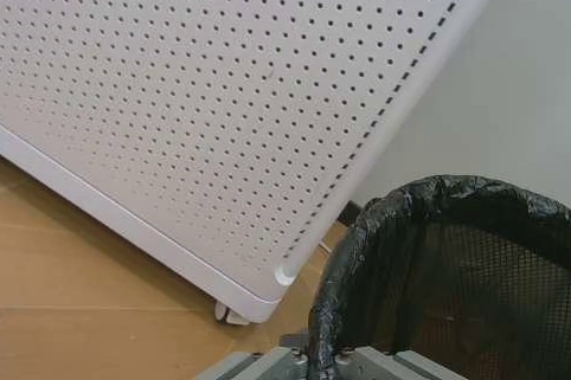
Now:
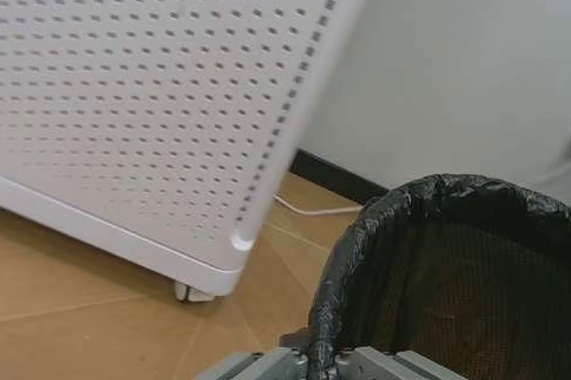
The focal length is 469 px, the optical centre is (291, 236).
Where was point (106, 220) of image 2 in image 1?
[168, 237]
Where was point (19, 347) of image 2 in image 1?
[76, 335]
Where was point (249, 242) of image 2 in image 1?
[290, 278]
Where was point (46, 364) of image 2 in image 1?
[96, 354]
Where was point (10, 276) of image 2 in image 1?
[78, 271]
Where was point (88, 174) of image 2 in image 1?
[161, 195]
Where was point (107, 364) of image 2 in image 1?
[146, 364]
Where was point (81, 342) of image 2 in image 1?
[127, 341]
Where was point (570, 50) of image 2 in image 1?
out of view
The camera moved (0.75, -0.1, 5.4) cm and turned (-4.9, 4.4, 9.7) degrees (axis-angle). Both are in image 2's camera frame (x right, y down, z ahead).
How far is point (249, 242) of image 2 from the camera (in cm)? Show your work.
Same point in image 1: (290, 278)
Lens distortion: small
With the camera's turn undone = (290, 278) rotated by (4.9, -4.4, -9.7) degrees = (258, 241)
Parallax in x = 258 − 249 = 9 px, too small to triangulate
Depth by eye ≈ 54.7 cm
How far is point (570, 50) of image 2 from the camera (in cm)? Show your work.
Same point in image 1: out of view, so can't triangulate
Depth by eye ≈ 81.9 cm
